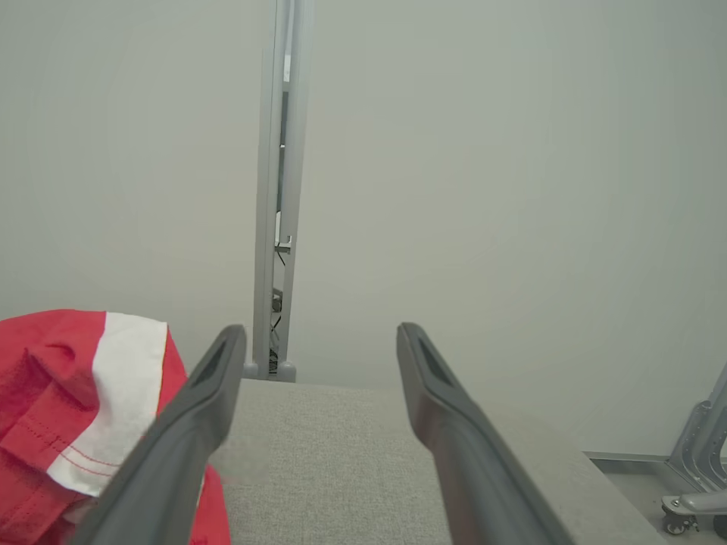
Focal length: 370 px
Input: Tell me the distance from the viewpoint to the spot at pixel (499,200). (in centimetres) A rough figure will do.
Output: Approx. 69 cm.
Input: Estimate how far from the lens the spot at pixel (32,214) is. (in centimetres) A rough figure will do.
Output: Approx. 58 cm.
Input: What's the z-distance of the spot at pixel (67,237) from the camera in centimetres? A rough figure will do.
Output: Approx. 60 cm.
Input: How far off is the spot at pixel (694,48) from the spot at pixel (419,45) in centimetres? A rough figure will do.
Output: Approx. 45 cm.
